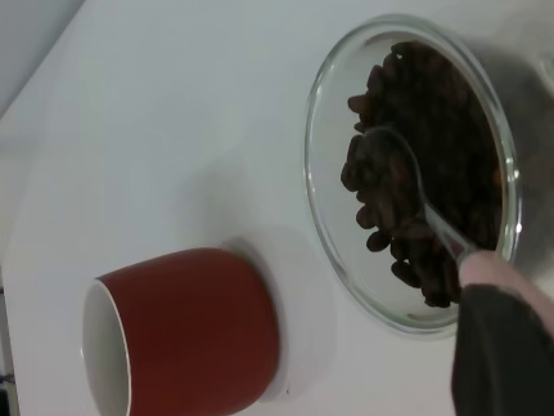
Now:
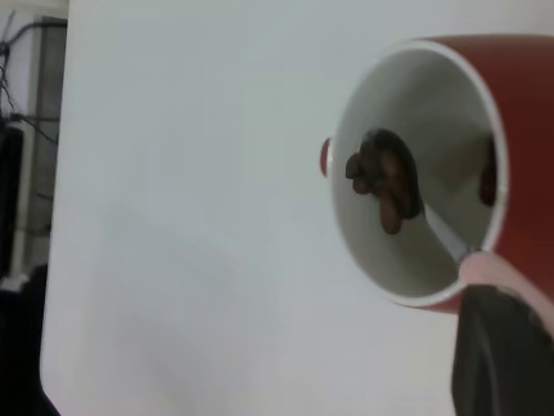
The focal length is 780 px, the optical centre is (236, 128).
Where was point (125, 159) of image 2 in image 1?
[57, 390]
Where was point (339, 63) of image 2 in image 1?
hidden
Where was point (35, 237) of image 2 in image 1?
out of view
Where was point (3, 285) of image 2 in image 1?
out of view
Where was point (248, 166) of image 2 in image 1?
hidden
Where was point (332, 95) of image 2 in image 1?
hidden
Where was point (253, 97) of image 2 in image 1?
hidden
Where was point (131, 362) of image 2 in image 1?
out of view
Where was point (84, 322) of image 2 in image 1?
out of view
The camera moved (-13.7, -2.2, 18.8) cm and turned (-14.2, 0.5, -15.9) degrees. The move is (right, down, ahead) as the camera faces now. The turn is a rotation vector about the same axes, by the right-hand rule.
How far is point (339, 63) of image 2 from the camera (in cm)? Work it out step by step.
Match in image 1: hidden, so can't triangulate
Estimated depth ~ 40.3 cm
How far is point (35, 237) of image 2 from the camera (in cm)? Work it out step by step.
Match in image 1: out of view, so can't triangulate
Estimated depth ~ 122.5 cm
